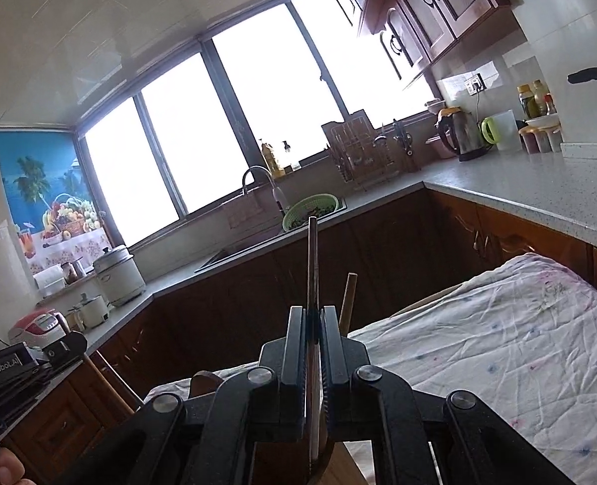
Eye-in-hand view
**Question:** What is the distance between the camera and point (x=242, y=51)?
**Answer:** I'd estimate 1834 mm.

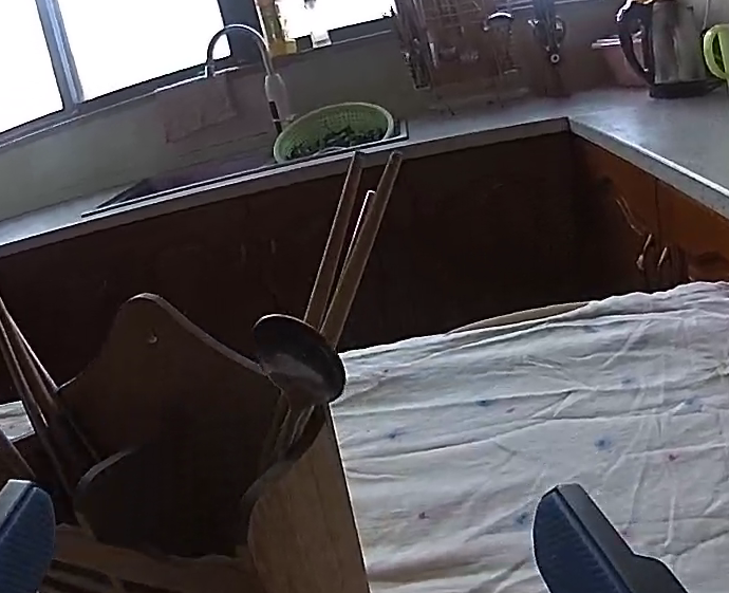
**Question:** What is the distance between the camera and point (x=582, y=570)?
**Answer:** I'd estimate 91 mm.

